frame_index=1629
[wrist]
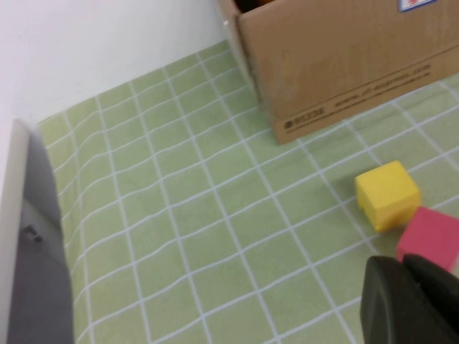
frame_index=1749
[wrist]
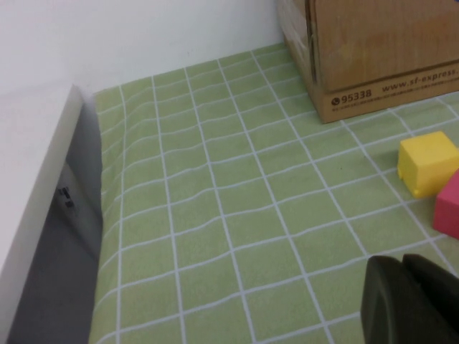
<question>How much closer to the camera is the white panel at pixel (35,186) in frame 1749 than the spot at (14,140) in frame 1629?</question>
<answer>10.8 centimetres</answer>
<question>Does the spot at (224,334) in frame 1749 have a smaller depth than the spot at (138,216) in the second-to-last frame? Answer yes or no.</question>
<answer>yes</answer>
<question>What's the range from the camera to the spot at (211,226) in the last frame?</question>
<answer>38.3 centimetres</answer>
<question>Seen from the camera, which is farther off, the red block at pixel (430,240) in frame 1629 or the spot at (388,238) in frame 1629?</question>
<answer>the spot at (388,238) in frame 1629</answer>
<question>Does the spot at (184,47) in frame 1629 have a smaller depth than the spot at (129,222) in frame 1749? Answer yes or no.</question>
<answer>no</answer>
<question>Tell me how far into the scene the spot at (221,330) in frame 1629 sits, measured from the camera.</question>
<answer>34.3 centimetres</answer>
